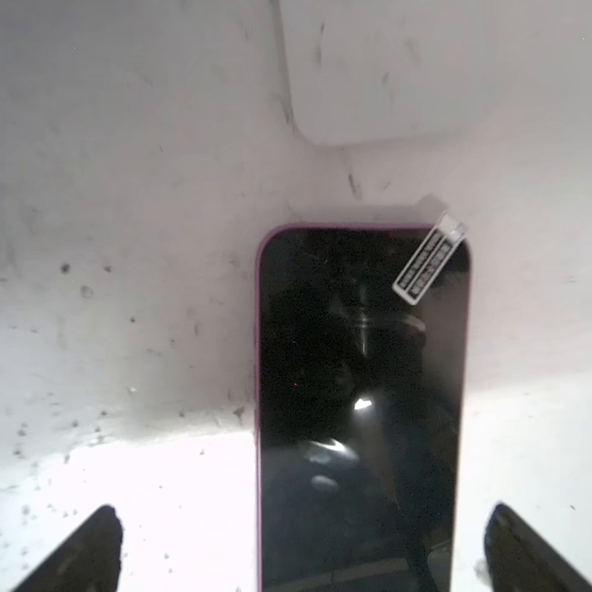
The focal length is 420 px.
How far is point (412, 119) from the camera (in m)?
0.139
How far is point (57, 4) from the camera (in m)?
0.119
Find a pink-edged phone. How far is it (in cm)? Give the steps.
Location: (357, 438)
Opposite edges: (256, 445), (458, 447)
Apparent size = √((458 − 256)² + (447 − 445)²) = 202 px
Physical size ≈ 7.1 cm
Distance from the camera = focal length × physical size ÷ apparent size = 420 × 7.1 ÷ 202 = 14.8 cm
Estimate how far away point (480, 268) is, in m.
0.150
